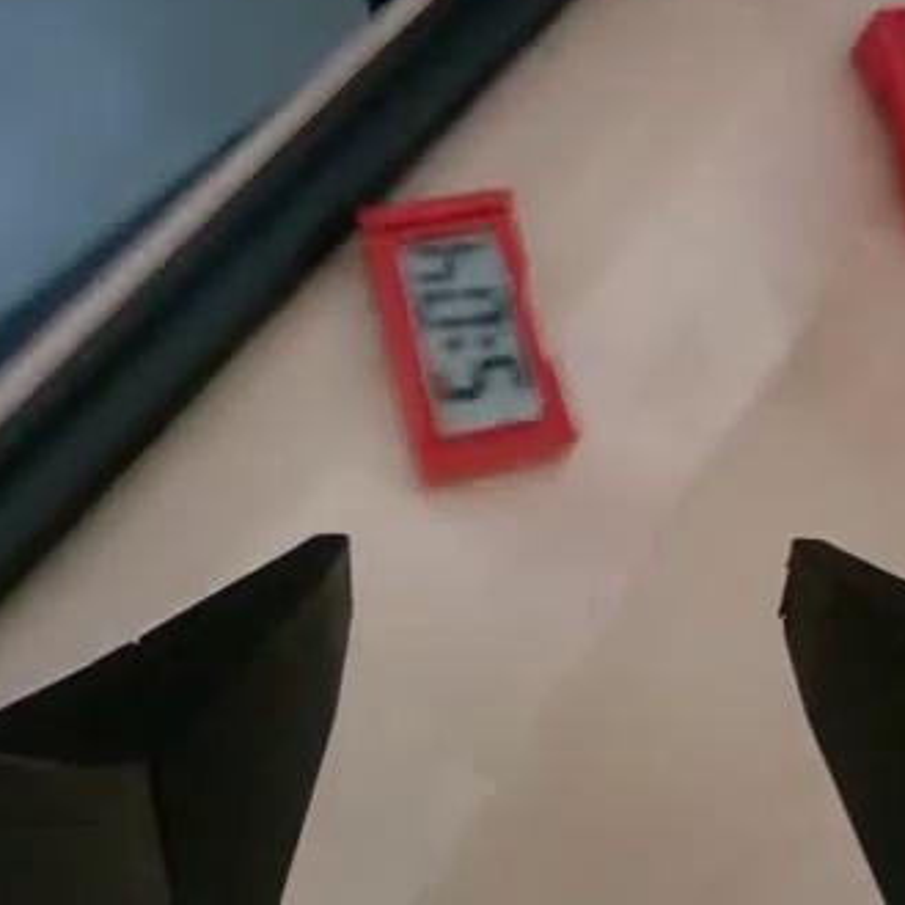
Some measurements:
(1) What are the coordinates, in metres, of the grey number display in a camera-centered frame with axes x right, y down, z forward?
Solution: (-0.003, -0.018, 0.193)
